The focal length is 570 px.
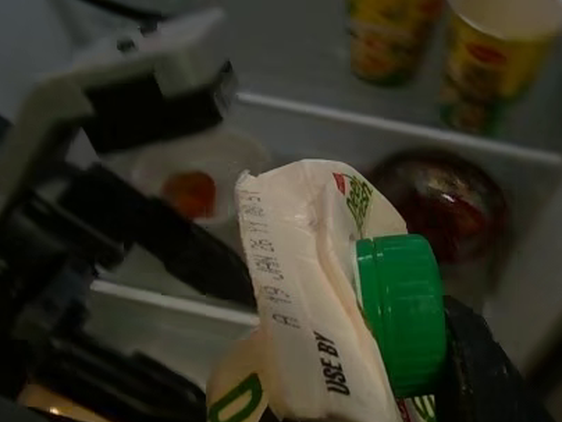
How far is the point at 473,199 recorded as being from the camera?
0.61m

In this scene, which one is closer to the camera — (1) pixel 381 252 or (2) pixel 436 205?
(1) pixel 381 252

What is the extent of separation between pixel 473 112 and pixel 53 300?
0.34m

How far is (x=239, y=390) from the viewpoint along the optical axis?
0.406 feet

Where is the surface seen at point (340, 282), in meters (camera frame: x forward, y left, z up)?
(0.083, -0.009, -0.010)

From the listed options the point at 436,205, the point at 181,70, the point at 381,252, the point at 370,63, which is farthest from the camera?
the point at 436,205

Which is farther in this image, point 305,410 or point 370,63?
point 370,63

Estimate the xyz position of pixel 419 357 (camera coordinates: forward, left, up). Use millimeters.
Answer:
(82, -21, -22)

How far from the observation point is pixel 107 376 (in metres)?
0.20

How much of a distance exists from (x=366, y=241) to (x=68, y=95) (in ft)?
0.38

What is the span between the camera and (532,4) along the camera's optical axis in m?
0.40

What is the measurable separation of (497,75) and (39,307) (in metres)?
0.34

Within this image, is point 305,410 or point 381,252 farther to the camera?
point 381,252

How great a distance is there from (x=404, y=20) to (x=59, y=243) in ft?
1.07

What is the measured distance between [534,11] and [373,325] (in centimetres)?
39.7

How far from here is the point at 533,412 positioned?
71 millimetres

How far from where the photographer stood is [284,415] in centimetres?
6.7

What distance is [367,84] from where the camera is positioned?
49.1 centimetres

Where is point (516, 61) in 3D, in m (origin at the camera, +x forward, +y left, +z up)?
(0.389, -0.169, 0.107)

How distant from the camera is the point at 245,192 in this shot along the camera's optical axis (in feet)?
0.32

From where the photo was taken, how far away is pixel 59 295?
0.21 m

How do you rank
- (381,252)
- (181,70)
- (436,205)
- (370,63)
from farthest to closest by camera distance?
(436,205)
(370,63)
(181,70)
(381,252)
